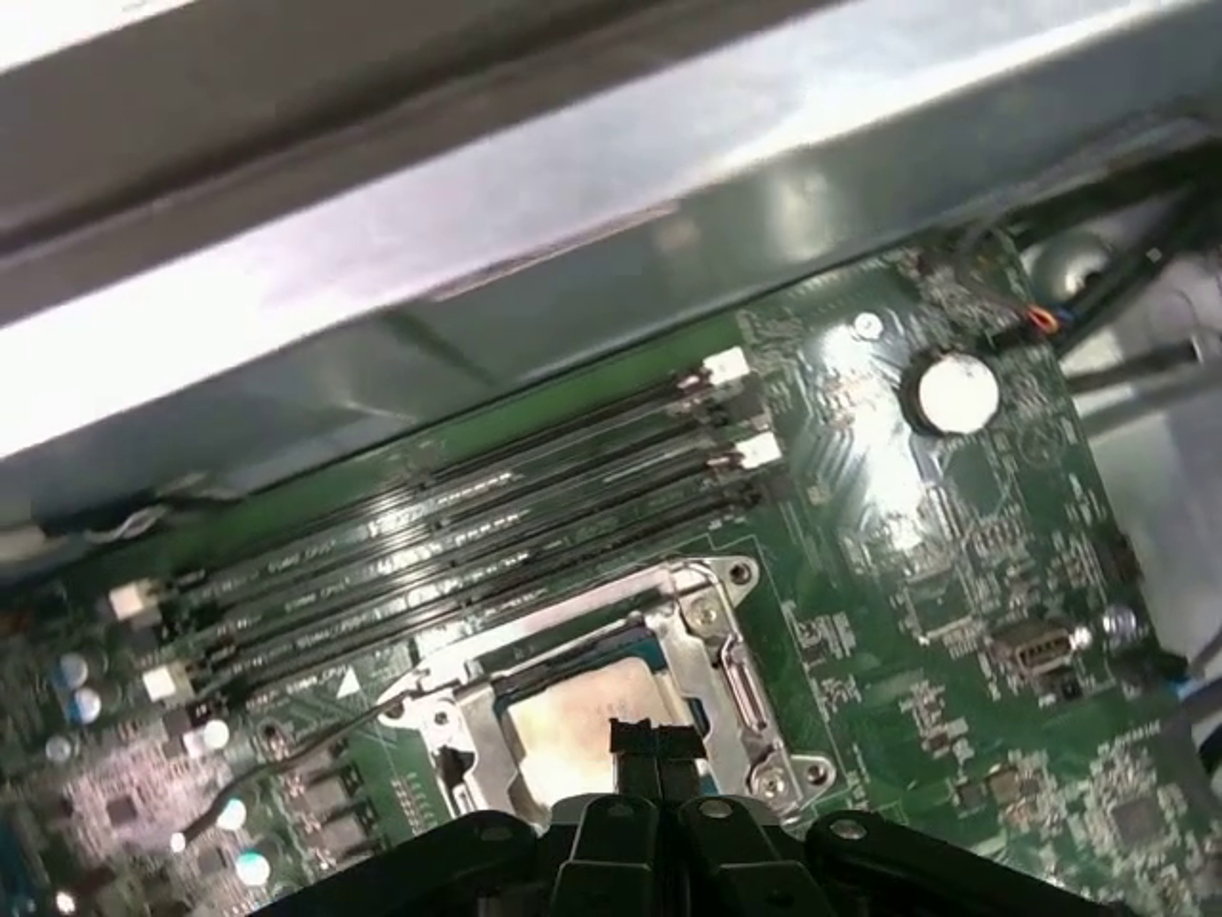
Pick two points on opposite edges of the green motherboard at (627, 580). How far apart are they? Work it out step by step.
Actual span ≈ 28.0 cm
Edges: (49, 582), (1138, 580)
Apparent span = √((1138 - 49)² + (582 - 580)²) = 1089 px
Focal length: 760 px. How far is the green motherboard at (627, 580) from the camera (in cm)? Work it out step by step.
Distance from the camera = focal length × actual span / apparent span = 760 × 28.0 / 1089 = 19.5 cm
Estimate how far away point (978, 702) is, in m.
0.20
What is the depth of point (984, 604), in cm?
19.6
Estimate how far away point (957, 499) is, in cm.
19.5
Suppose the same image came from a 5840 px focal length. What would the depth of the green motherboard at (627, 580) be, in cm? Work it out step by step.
Distance from the camera = focal length × actual span / apparent span = 5840 × 28.0 / 1089 = 150.2 cm
